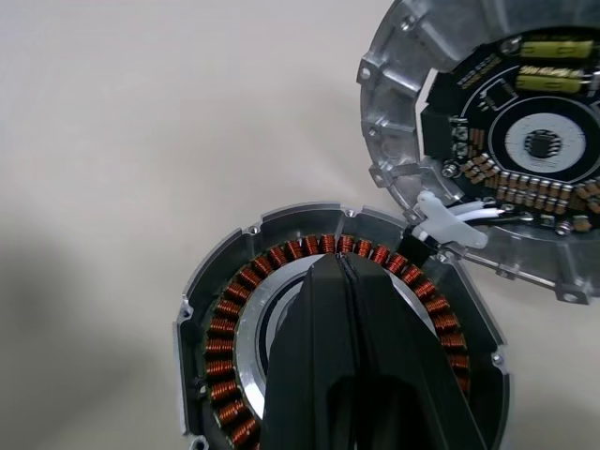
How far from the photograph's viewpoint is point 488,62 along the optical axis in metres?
0.080

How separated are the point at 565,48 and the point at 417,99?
0.032 m

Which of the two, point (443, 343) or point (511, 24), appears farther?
point (443, 343)

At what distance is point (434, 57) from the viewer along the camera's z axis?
8.4cm

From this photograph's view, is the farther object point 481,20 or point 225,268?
point 225,268

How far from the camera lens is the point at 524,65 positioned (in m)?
0.076

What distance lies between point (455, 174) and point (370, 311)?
0.183ft

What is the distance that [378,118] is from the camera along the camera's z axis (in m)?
0.103

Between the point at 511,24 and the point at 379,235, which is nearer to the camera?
the point at 511,24

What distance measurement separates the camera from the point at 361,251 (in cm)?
12.6

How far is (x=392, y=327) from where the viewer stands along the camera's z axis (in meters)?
0.066

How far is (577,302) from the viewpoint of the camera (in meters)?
0.101

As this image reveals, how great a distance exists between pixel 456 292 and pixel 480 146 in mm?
47

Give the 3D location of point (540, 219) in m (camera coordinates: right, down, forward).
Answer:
(0.063, -0.002, 0.097)

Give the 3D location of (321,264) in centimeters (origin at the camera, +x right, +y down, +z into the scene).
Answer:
(0.5, 0.9, 9.0)

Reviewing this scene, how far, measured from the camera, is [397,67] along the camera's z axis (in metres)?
0.090

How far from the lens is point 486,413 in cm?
9.7

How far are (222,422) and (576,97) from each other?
11.1 centimetres

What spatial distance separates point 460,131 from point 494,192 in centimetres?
2.0

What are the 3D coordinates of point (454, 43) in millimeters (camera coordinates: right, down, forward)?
(33, -40, 79)
